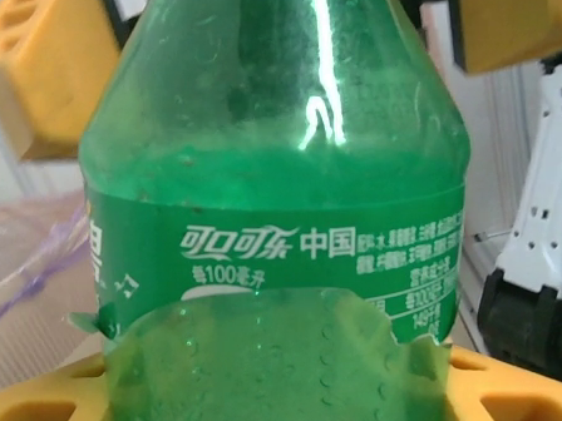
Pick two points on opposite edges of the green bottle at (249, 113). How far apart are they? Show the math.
Actual size ≈ 5.1 cm
Opposite edges: (96, 111), (460, 117)
Size in the image = √((460 - 96)² + (117 - 111)²) = 364 px
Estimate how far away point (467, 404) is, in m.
0.067
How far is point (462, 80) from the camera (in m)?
0.679
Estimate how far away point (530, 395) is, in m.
0.070
